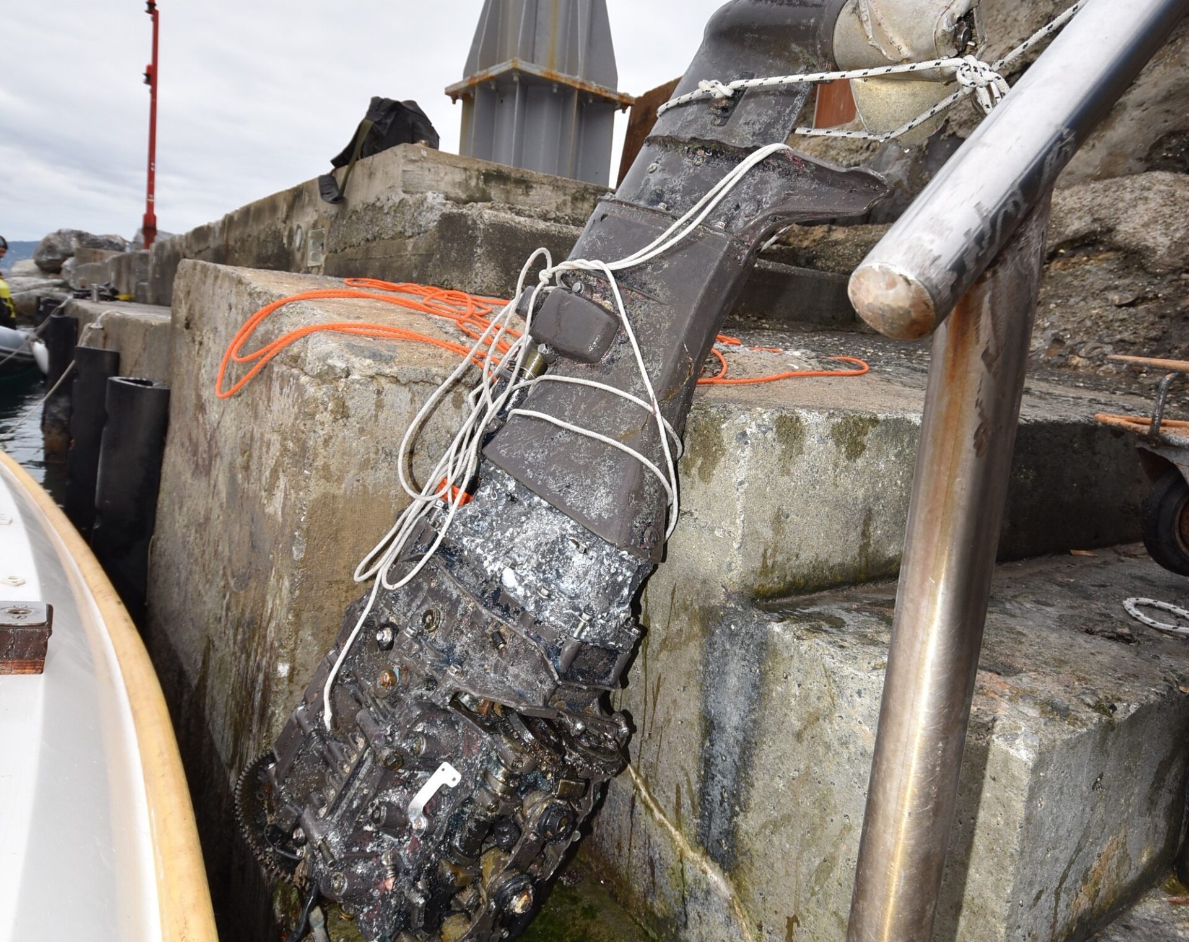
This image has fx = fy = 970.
(1) What's the distance to the black bag from the camera position? Answer in m.
Solution: Approx. 3.34 m
